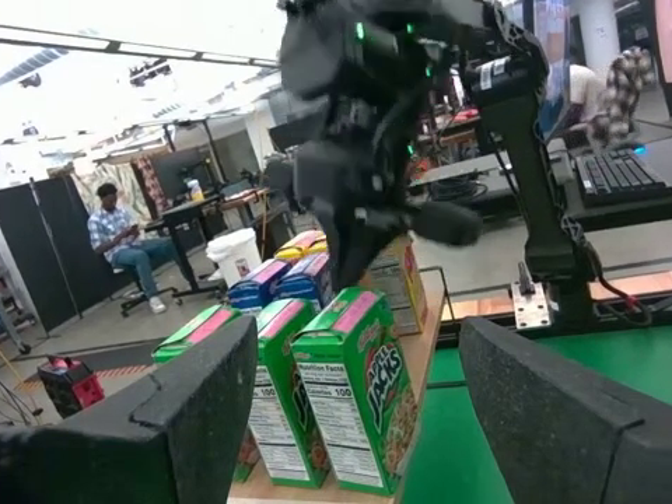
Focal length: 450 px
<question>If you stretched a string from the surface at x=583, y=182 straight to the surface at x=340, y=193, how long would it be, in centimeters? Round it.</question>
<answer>Looks like 99 centimeters.</answer>
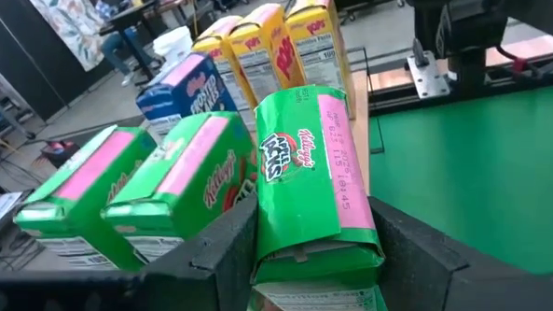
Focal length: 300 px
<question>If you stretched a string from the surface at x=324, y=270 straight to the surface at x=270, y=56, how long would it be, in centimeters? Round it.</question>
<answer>Looks like 26 centimeters.</answer>
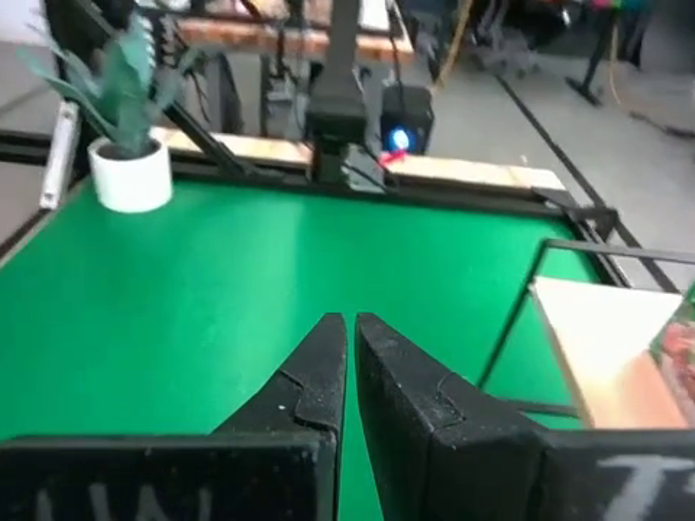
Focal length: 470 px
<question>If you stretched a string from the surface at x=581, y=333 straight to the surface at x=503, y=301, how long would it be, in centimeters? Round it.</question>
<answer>Looks like 26 centimeters.</answer>
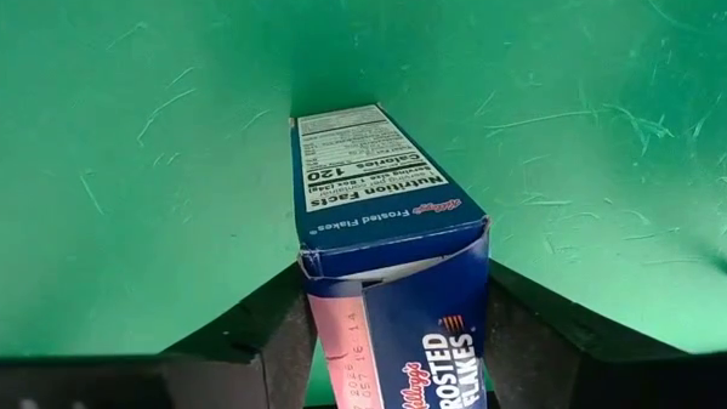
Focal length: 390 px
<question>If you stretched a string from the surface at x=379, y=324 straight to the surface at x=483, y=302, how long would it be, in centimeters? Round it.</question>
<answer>Looks like 2 centimeters.</answer>
